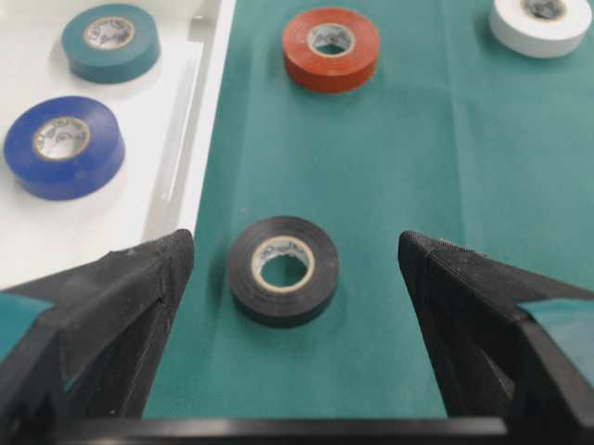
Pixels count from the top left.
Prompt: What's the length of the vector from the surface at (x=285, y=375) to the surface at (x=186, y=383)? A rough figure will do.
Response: roughly 55 mm

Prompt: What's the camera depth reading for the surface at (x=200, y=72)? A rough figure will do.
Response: roughly 442 mm

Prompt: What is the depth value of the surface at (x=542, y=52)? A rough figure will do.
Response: roughly 453 mm

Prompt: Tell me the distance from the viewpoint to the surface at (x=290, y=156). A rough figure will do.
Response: roughly 408 mm

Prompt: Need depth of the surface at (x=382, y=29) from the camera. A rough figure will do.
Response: roughly 477 mm

